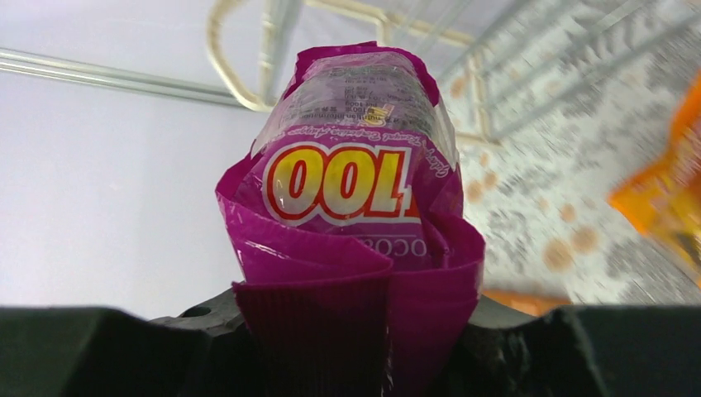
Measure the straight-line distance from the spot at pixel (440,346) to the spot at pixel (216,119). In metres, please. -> 0.781 m.
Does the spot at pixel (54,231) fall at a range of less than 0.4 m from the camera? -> No.
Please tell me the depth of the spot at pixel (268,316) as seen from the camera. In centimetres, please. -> 6.3 cm.
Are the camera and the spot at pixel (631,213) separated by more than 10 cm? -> Yes.
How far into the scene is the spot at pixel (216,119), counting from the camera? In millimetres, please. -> 757 mm.
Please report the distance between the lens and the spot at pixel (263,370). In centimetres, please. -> 7.2 cm.
